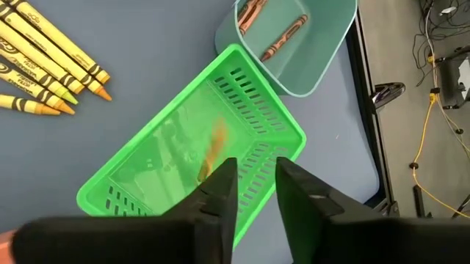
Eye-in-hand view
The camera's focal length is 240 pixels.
Q: tcp to the teal tray near (295, 45) along the approach axis, how far
I need it in cm. Roughly is fine. Write numbers in words.
A: twenty-one centimetres
Q: Robot self-check: advance 7.5 centimetres in gripper direction; still short of the green basket near (192, 163)? Reply YES or NO.
A: YES
Q: Side offset from my fingertips to the teal tray near (295, 45)? I need it in cm. Roughly is fine. Write numbers in words.
A: right: six centimetres
